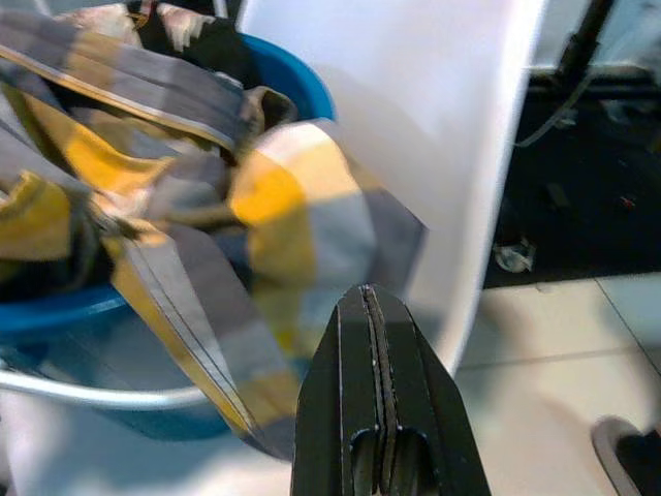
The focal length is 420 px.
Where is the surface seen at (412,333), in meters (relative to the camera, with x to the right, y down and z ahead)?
(0.017, 0.018, 0.085)

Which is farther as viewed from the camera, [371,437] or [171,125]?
[171,125]

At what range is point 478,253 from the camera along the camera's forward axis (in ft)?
1.08

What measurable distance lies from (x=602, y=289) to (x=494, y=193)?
97.8cm

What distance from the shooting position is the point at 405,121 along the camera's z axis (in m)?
0.35

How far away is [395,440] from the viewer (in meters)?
0.07

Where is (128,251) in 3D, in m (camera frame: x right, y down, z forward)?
(-0.088, 0.004, 0.182)

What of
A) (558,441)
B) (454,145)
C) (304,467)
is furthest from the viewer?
(558,441)

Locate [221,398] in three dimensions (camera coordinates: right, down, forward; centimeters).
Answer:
(-5.3, 7.5, 20.4)

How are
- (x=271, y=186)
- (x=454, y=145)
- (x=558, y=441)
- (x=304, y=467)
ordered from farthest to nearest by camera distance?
(x=558, y=441), (x=454, y=145), (x=271, y=186), (x=304, y=467)

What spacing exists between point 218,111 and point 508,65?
0.20m

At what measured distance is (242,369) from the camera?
19.9cm

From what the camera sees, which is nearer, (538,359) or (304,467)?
(304,467)

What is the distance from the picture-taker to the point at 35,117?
0.27 m

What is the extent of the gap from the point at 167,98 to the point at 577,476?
93.2cm

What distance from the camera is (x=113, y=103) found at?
279mm

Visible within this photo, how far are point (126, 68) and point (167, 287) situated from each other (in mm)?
180

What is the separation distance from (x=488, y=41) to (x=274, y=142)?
0.16 m

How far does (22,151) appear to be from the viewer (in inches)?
8.26

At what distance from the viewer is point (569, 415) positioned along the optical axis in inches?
33.75

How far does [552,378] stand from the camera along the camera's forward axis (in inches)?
35.80

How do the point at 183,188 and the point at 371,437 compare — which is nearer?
the point at 371,437

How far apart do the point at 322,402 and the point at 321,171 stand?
0.542ft
